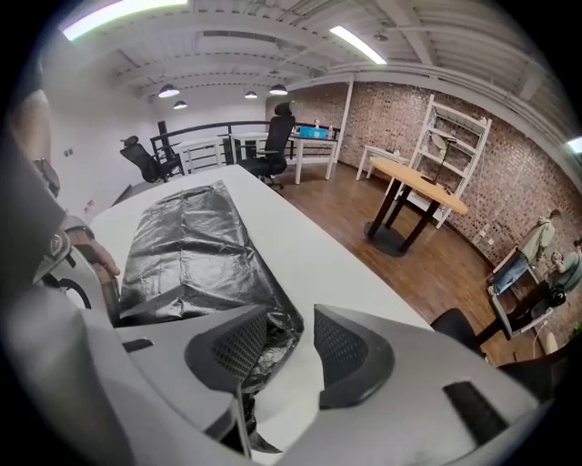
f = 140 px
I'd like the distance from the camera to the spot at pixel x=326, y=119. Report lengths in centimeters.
334.8cm

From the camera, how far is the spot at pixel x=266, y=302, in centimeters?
14.3cm

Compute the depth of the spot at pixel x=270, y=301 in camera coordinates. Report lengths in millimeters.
144mm

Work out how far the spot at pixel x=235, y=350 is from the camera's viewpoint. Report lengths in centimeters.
7.2cm

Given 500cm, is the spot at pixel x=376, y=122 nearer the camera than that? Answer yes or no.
yes

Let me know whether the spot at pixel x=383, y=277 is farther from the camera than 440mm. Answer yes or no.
yes

